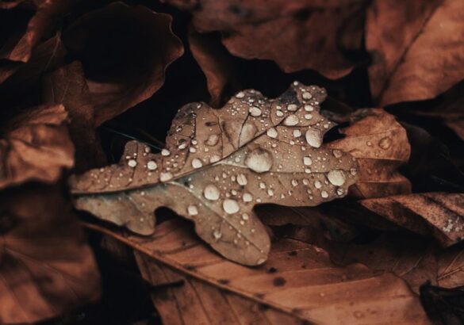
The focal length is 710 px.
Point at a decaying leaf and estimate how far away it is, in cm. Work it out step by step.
Position in the image: (226, 170)
Opposite edges: (76, 205), (350, 155)
Size in the image = sqrt((350 - 76)**2 + (205 - 155)**2) = 279 px
Real size ~ 8.1 cm
Depth = focal length * real size / size in the image = 710 * 8.1 / 279 = 20.6 cm
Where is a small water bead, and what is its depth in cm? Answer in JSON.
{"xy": [259, 160], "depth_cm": 20.9}
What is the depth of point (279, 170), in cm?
20.9
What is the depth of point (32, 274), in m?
0.180
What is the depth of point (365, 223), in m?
0.222
